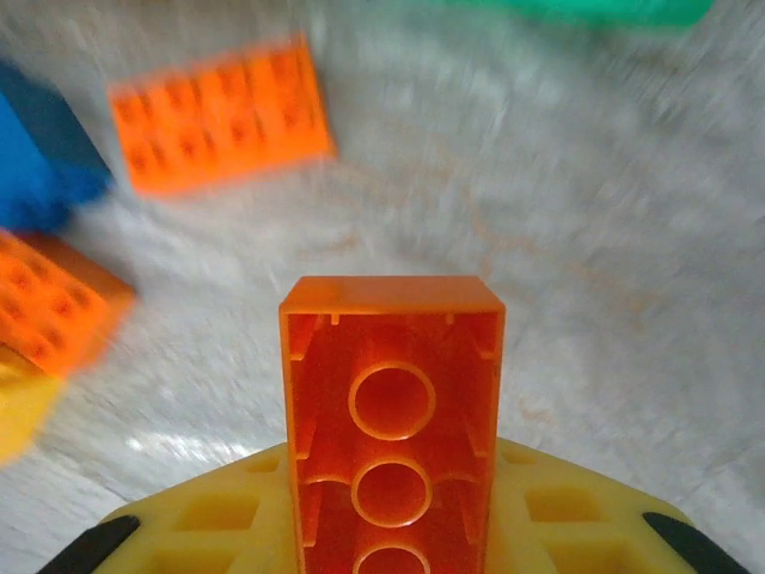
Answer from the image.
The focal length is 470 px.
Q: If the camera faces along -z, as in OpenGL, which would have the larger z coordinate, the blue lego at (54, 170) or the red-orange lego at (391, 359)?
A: the red-orange lego
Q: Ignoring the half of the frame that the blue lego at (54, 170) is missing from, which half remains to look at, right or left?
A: left
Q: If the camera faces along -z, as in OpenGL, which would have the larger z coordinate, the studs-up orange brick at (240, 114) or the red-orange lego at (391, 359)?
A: the red-orange lego
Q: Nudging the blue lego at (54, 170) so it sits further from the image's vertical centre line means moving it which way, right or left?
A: left
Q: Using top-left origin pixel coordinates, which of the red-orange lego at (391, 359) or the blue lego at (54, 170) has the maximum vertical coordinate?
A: the red-orange lego
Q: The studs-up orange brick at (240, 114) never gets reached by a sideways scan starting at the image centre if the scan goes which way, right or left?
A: right
